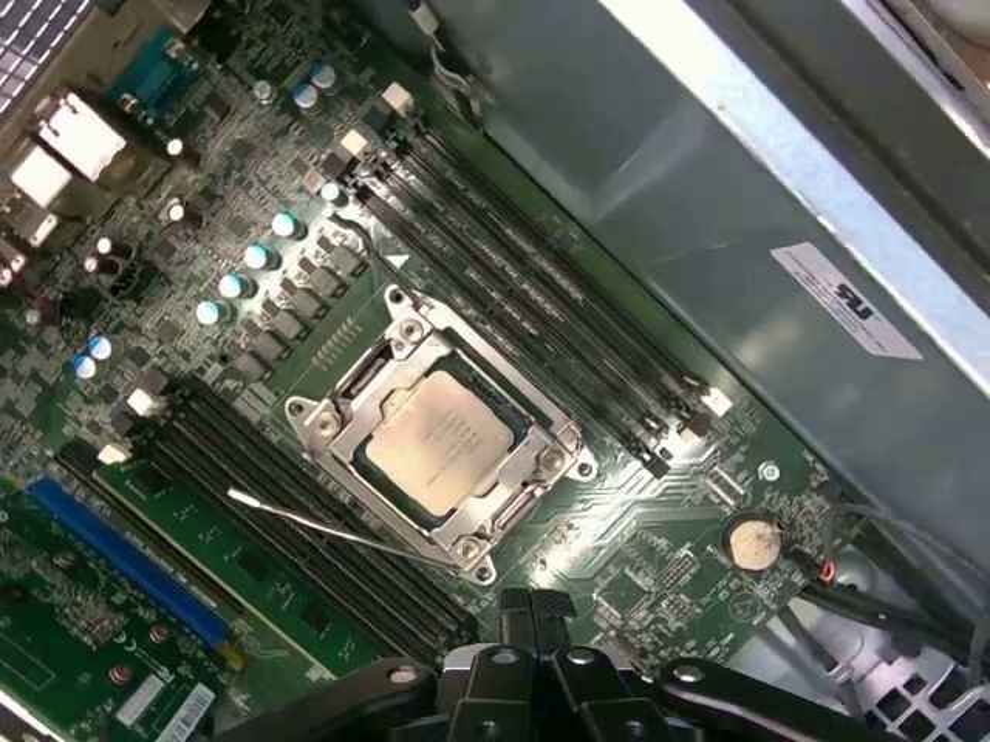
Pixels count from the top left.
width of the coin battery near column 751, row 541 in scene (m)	0.023
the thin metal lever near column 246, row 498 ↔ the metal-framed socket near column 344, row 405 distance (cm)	5.0
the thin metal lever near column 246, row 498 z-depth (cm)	22.8
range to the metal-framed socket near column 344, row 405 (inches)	9.0
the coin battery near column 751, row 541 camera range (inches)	9.1
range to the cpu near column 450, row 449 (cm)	22.4
